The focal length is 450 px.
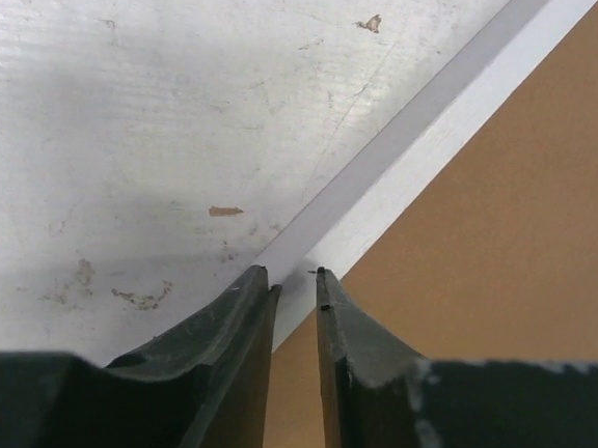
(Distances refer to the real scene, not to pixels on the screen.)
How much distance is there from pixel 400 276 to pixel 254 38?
0.344 feet

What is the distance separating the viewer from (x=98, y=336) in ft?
0.504

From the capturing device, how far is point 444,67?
19.3 cm

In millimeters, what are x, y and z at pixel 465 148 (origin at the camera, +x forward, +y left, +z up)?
(180, -68, 30)

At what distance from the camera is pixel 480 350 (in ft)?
0.699

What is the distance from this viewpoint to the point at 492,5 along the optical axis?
0.198m

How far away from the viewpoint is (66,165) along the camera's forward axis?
13.8cm

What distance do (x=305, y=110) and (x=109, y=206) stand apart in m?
0.078

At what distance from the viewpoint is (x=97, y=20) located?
5.25 inches

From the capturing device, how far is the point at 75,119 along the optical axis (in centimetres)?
13.7

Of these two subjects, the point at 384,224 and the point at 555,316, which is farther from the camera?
the point at 555,316

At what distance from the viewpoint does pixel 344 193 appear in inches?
6.71

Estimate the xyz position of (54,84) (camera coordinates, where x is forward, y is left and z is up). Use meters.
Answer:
(0.132, 0.072, 0.041)

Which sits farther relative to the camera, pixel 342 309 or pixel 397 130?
pixel 397 130

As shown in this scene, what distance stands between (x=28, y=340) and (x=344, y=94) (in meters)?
0.140

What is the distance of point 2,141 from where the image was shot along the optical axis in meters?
0.130

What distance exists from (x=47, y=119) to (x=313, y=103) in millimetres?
89

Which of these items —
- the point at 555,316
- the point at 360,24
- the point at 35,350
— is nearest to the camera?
the point at 35,350

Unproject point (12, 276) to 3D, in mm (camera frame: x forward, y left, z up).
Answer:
(138, 88, -16)

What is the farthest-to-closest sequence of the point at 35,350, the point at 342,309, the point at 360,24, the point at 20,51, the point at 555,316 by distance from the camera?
1. the point at 555,316
2. the point at 360,24
3. the point at 35,350
4. the point at 20,51
5. the point at 342,309

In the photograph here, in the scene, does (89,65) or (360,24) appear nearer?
(89,65)

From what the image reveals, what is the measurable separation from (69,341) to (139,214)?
0.159ft

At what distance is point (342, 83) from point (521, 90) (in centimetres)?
7.9
